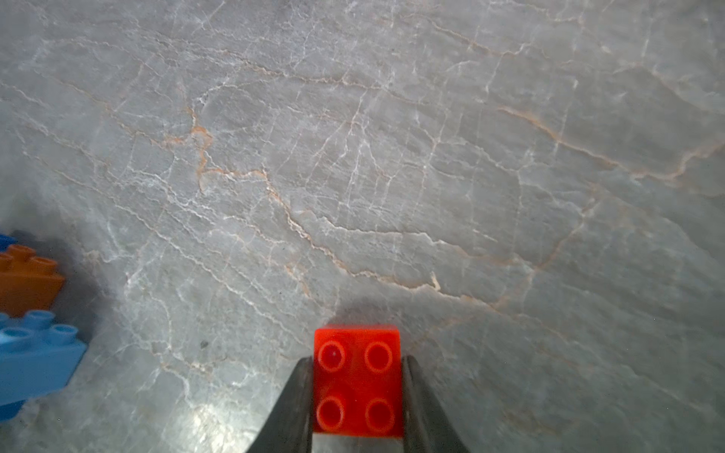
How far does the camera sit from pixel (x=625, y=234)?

4.3 inches

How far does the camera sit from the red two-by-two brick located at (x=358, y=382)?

3.4 inches

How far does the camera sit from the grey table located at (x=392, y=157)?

5.2 inches

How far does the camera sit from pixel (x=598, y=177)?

4.6 inches

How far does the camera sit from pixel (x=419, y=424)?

2.6 inches

